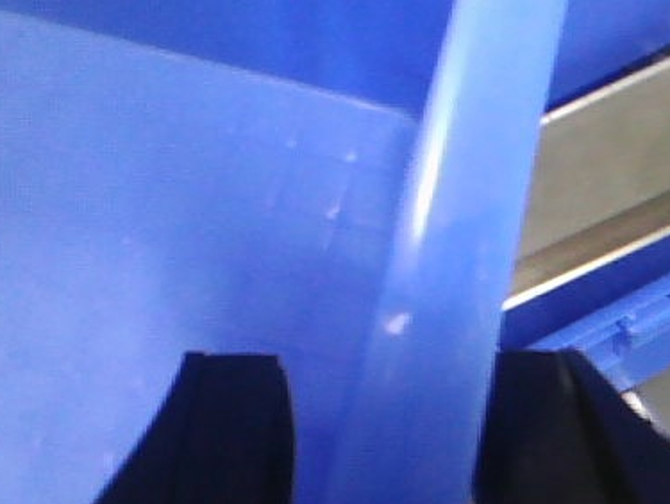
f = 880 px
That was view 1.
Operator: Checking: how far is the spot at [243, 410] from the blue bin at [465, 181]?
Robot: Close to 3.8 centimetres.
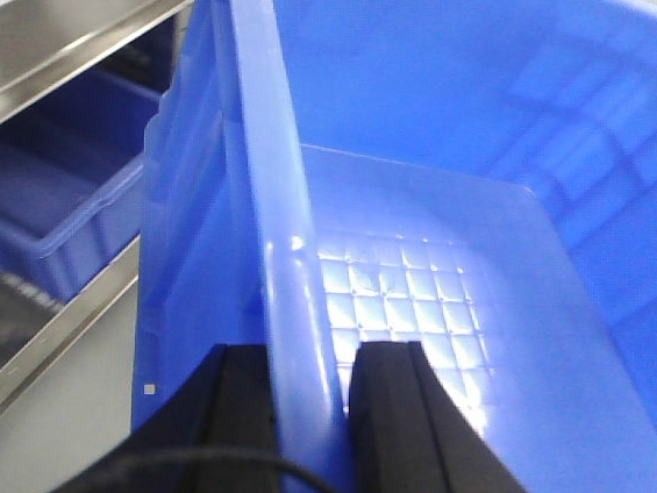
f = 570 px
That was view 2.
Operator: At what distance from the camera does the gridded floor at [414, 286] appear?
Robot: Approximately 36.3 centimetres.
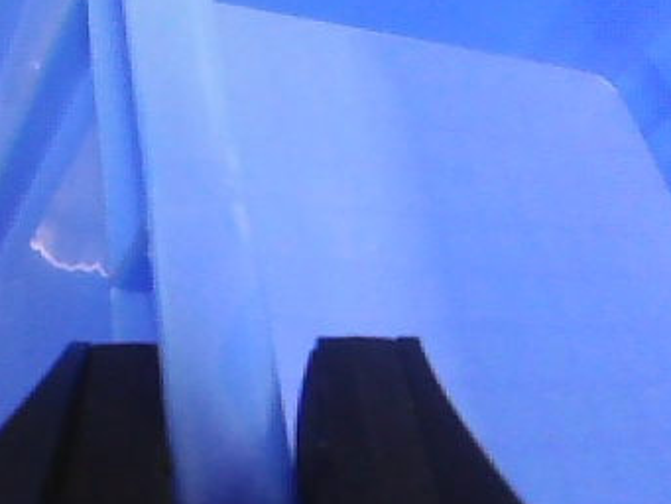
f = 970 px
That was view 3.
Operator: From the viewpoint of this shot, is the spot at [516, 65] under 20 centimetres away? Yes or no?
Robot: No.
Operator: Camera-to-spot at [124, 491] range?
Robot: 8.8 centimetres from the camera.
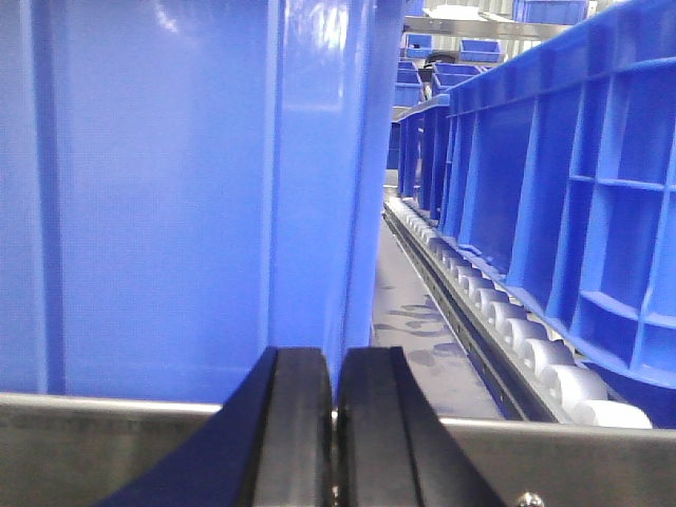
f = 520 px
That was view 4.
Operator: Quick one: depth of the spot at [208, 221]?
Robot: Roughly 19.3 centimetres.
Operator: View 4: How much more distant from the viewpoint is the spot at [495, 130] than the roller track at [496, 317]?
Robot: The gap is 7.5 centimetres.
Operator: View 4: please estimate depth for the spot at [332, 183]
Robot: Looks like 19.3 centimetres.
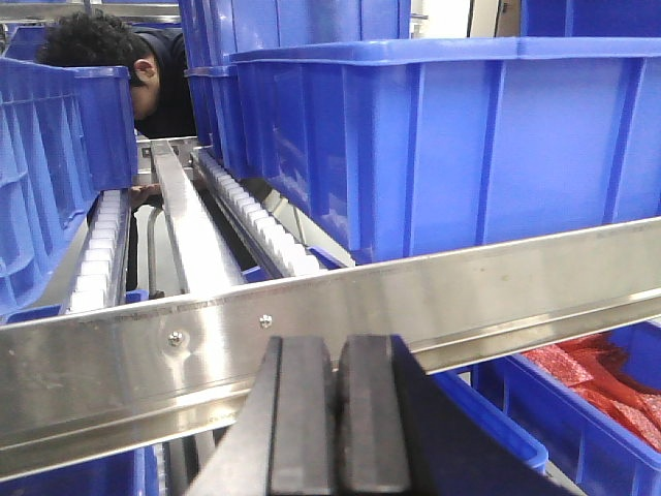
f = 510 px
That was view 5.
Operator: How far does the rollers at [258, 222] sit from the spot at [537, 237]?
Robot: That's roughly 28.1 centimetres.
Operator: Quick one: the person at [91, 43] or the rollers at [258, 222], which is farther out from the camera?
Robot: My answer is the person.
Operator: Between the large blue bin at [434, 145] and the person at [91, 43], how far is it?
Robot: Somewhere around 93.2 centimetres.
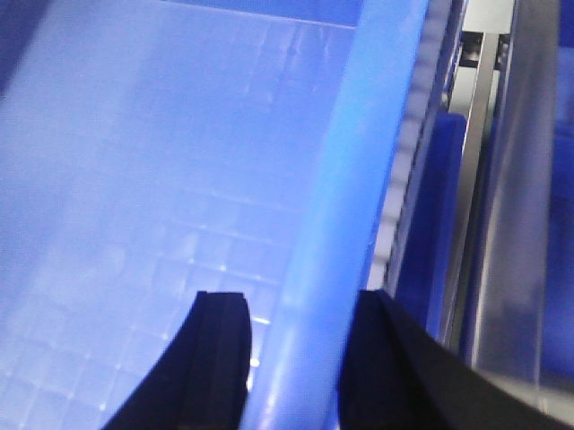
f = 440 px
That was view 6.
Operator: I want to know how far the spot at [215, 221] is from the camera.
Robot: 26.3 centimetres, roughly.
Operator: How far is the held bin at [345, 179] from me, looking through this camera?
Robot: Maybe 10.8 centimetres.
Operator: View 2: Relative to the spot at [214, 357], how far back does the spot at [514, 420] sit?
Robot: The spot at [514, 420] sits 23.4 centimetres further back.
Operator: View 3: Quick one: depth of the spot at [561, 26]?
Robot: Close to 42.1 centimetres.
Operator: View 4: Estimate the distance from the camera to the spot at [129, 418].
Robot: Close to 20.0 centimetres.
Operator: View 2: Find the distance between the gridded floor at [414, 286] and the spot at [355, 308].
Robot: About 4.8 centimetres apart.
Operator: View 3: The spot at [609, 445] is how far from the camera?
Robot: About 37.4 centimetres.
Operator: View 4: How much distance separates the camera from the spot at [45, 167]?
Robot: Roughly 18.5 centimetres from the viewpoint.
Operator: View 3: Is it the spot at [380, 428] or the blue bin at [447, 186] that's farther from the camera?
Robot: Probably the blue bin at [447, 186].
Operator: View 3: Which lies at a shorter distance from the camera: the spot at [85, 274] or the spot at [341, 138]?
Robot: The closer one is the spot at [85, 274].
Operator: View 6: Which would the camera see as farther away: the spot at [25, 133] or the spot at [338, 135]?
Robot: The spot at [25, 133] is further.
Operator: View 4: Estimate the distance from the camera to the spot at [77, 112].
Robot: 18.4 centimetres or so.
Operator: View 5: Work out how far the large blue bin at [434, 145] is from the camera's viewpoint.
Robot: Roughly 36.8 centimetres.
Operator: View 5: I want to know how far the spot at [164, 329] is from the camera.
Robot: Maybe 30.9 centimetres.
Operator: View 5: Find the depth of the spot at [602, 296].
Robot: Somewhere near 43.2 centimetres.
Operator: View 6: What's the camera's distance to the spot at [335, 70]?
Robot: Approximately 32.3 centimetres.
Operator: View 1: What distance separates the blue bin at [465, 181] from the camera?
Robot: Looks like 10.8 centimetres.
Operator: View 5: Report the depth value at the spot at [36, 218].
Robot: 39.4 centimetres from the camera.
